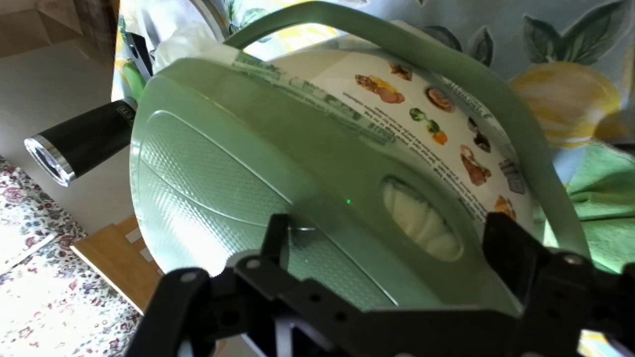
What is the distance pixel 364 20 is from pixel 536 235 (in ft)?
0.54

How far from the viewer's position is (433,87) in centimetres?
21.4

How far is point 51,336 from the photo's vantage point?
1.20 m

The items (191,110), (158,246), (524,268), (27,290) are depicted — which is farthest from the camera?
(27,290)

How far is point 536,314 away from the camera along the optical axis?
8.4cm

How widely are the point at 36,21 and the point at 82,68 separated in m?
0.31

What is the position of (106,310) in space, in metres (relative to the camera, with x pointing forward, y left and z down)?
(1.287, 0.752, 0.456)

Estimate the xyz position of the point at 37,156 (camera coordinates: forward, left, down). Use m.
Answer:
(0.620, 0.478, -0.042)

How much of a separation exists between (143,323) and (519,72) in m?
0.28

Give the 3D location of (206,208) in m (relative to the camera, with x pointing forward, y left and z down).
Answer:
(0.184, 0.057, 0.014)

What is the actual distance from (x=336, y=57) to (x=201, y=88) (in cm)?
8.3

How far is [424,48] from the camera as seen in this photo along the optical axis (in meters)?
0.21

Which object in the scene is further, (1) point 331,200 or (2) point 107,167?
(2) point 107,167

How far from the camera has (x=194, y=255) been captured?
0.21 metres

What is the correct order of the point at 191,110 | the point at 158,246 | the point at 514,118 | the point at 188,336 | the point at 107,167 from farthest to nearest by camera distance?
1. the point at 107,167
2. the point at 158,246
3. the point at 514,118
4. the point at 191,110
5. the point at 188,336

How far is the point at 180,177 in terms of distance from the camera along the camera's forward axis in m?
0.19

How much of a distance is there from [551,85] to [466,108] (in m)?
0.09

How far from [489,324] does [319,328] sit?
1.69 inches

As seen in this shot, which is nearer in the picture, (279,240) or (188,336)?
(188,336)

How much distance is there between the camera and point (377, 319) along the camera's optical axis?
0.270ft

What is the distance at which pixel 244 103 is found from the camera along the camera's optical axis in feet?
0.52

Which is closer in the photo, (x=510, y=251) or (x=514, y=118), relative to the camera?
(x=510, y=251)

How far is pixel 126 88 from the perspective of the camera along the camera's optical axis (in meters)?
0.67
